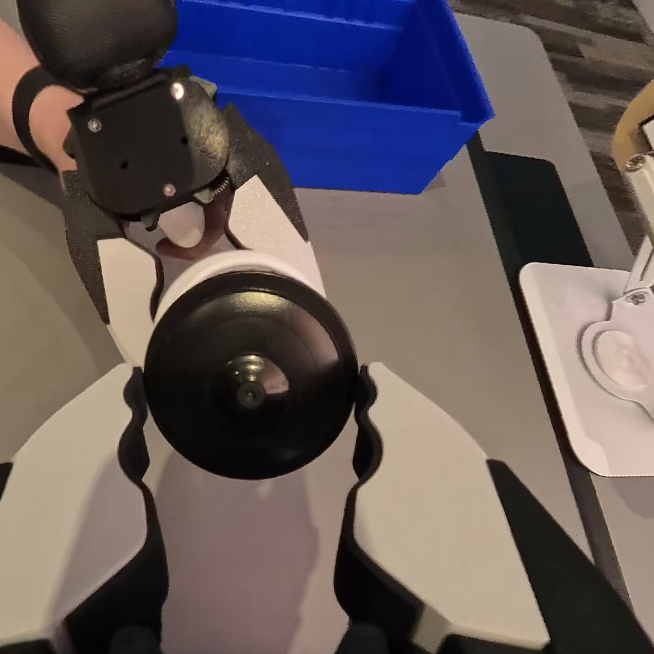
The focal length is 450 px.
From where the picture was taken, the spot at <392, 125> is about 43 centimeters away.
When the spot at <263, 64> and the spot at <14, 490> are compared by distance to the camera, the closer is the spot at <14, 490>.
The Euclidean distance from the spot at <287, 145> to the spot at <263, 64> measures 19 centimeters.
From the camera, the spot at <184, 87> is more distant than the spot at <135, 453> by 12 centimeters.
